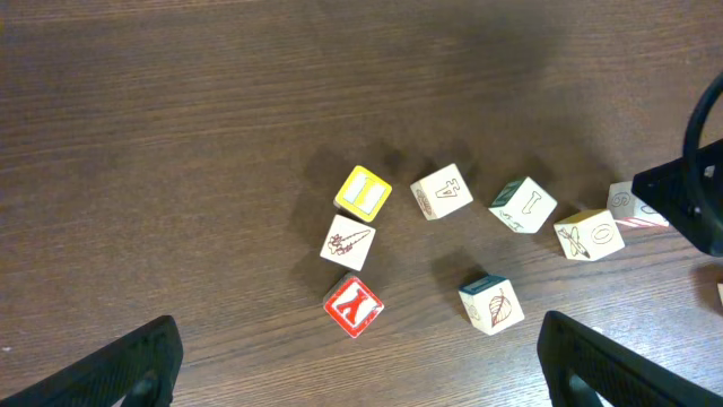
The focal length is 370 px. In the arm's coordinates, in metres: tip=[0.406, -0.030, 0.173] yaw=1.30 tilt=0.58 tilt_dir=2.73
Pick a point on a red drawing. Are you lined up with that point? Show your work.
Red drawing: pixel (337, 241)
Going straight down, the gripper lands at: (340, 281)
Gap right in the image ≈ -0.002 m
Gap up in the image ≈ 0.027 m
Image right, in the arm's axes = (cos(yaw), sin(yaw)) = (cos(1.30), sin(1.30)) = (0.267, 0.964)
Image up, in the arm's axes = (-sin(yaw), cos(yaw)) = (-0.964, 0.267)
Move = gap right × image right + gap up × image up = -0.002 × (0.267, 0.964) + 0.027 × (-0.964, 0.267) = (-0.027, 0.005) m
New position = tip + move = (0.406, -0.030) + (-0.027, 0.005) = (0.379, -0.025) m
Length of the move = √((-0.027)² + 0.005²) = 0.027 m
Lined up (within 0.02 m)? 0.027 ≥ 0.02, so no
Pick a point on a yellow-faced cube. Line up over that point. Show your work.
Yellow-faced cube: pixel (363, 196)
Going straight down, the gripper lands at: (340, 281)
Gap right in the image ≈ 0.014 m
Gap up in the image ≈ 0.058 m
Image right, in the arm's axes = (cos(yaw), sin(yaw)) = (cos(1.30), sin(1.30)) = (0.267, 0.964)
Image up, in the arm's axes = (-sin(yaw), cos(yaw)) = (-0.964, 0.267)
Move = gap right × image right + gap up × image up = 0.014 × (0.267, 0.964) + 0.058 × (-0.964, 0.267) = (-0.052, 0.029) m
New position = tip + move = (0.406, -0.030) + (-0.052, 0.029) = (0.354, -0.001) m
Length of the move = √((-0.052)² + 0.029²) = 0.060 m
Lined up already (within 0.02 m)? 0.060 ≥ 0.02, so no
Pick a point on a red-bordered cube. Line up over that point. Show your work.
Red-bordered cube: pixel (353, 304)
Going straight down, the gripper lands at: (340, 281)
Gap right in the image ≈ 0.008 m
Gap up in the image ≈ -0.015 m
Image right, in the arm's axes = (cos(yaw), sin(yaw)) = (cos(1.30), sin(1.30)) = (0.267, 0.964)
Image up, in the arm's axes = (-sin(yaw), cos(yaw)) = (-0.964, 0.267)
Move = gap right × image right + gap up × image up = 0.008 × (0.267, 0.964) + (-0.015) × (-0.964, 0.267) = (0.017, 0.004) m
New position = tip + move = (0.406, -0.030) + (0.017, 0.004) = (0.423, -0.026) m
Length of the move = √(0.017² + 0.004²) = 0.017 m
Lined up already (within 0.02 m)? 0.017 < 0.02, so yes
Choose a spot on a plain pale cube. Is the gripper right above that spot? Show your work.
Plain pale cube: pixel (589, 233)
Going straight down, the gripper lands at: (340, 281)
Gap right in the image ≈ 0.183 m
Gap up in the image ≈ 0.034 m
Image right, in the arm's axes = (cos(yaw), sin(yaw)) = (cos(1.30), sin(1.30)) = (0.267, 0.964)
Image up, in the arm's axes = (-sin(yaw), cos(yaw)) = (-0.964, 0.267)
Move = gap right × image right + gap up × image up = 0.183 × (0.267, 0.964) + 0.034 × (-0.964, 0.267) = (0.016, 0.185) m
New position = tip + move = (0.406, -0.030) + (0.016, 0.185) = (0.422, 0.155) m
Length of the move = √(0.016² + 0.185²) = 0.186 m
Lined up (within 0.02 m)? 0.186 ≥ 0.02, so no
